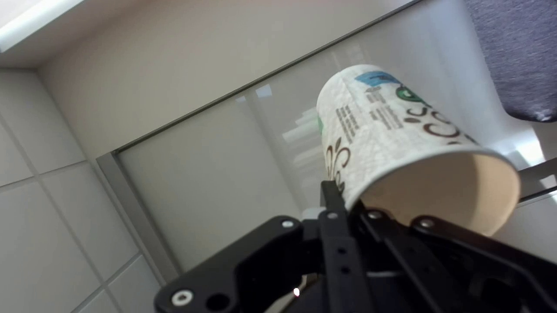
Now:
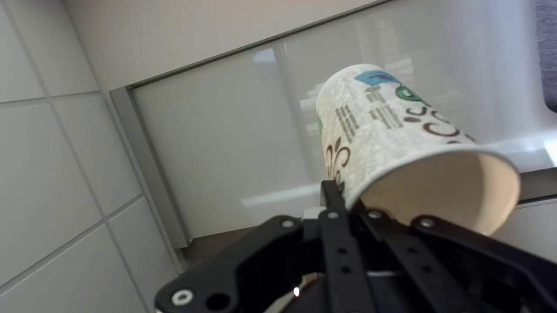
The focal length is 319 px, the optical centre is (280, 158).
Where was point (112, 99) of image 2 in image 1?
[99, 165]
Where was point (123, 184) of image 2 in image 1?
[119, 246]
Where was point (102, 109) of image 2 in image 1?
[91, 176]
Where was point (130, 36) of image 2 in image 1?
[110, 104]
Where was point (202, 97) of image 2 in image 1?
[185, 150]
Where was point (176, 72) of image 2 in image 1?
[158, 131]
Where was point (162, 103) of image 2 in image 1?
[148, 161]
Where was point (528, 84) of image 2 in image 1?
[487, 94]
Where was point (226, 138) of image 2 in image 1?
[213, 185]
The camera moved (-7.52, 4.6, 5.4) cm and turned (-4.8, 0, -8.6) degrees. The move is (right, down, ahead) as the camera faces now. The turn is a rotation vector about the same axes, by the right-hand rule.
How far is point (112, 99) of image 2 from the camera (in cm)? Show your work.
In image 1: (99, 165)
Lens distortion: small
Corrected for the turn = (99, 165) rotated by (4.8, 0, 8.6) degrees = (101, 111)
Shift in y = 111 − 99 = 12 px
Pixels from centre = 111 − 158 = -47 px
Depth = (focal length × move down − pixels from centre × move ahead) / shift = (319 × 4.6 − (-47) × 5.4) / 12 = (1467.4 − (-253.8)) / 12 = 1721.2 / 12 = 143.4 cm
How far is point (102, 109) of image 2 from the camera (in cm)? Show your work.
In image 1: (91, 176)
Lens distortion: small
Corrected for the turn = (91, 176) rotated by (4.8, 0, 8.6) degrees = (92, 121)
Shift in y = 121 − 109 = 12 px
Pixels from centre = 121 − 158 = -37 px
Depth = (focal length × move down − pixels from centre × move ahead) / shift = (319 × 4.6 − (-37) × 5.4) / 12 = (1467.4 − (-199.8)) / 12 = 1667.2 / 12 = 138.9 cm
